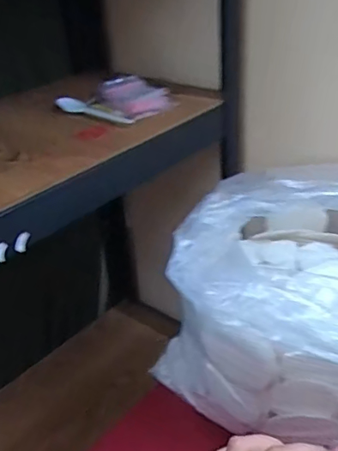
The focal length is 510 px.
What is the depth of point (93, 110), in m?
0.684
